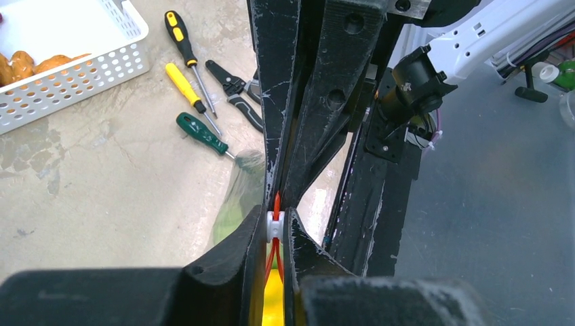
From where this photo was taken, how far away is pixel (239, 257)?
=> Approximately 8.2 cm.
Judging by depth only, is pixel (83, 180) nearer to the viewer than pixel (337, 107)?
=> No.
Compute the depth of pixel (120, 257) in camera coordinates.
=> Approximately 37.2 cm.
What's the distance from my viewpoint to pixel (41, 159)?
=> Approximately 38.4 cm.
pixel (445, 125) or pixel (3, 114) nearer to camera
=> Pixel (3, 114).
